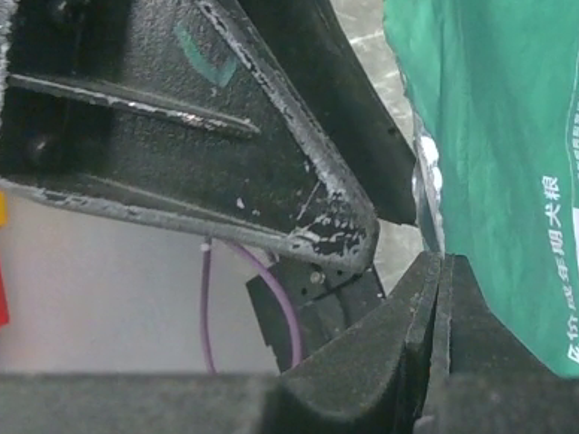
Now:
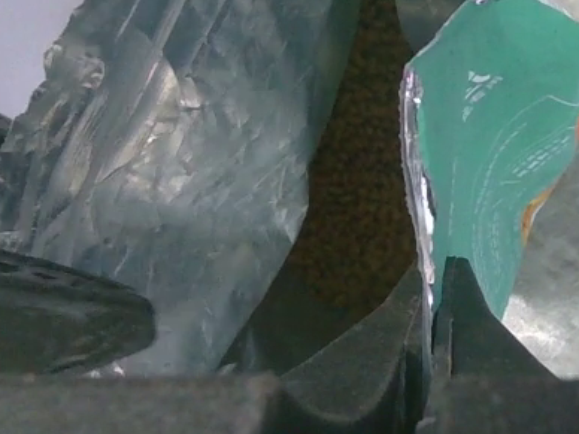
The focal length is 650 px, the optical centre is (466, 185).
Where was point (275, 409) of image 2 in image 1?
on the gripper
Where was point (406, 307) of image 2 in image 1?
on the gripper
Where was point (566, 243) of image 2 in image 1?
hidden
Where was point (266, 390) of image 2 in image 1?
on the gripper
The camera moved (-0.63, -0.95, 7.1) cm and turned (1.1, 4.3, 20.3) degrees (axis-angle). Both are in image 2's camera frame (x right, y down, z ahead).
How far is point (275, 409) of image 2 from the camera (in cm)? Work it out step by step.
In image 1: it moves with the camera, so can't triangulate
Depth by eye: about 3.5 cm
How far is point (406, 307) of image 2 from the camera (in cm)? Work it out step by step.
In image 1: it moves with the camera, so can't triangulate
Depth by eye: about 10.6 cm
